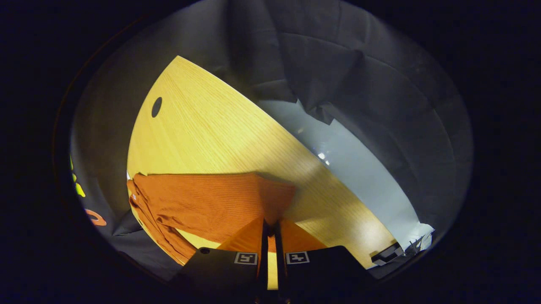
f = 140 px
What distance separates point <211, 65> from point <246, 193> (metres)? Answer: 0.508 m
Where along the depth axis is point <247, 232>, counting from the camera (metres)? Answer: 0.102 m
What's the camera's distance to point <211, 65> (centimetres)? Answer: 35.6 cm
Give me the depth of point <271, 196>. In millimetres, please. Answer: 142 mm
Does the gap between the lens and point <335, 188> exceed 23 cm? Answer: No
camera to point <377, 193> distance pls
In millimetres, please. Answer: 763 mm
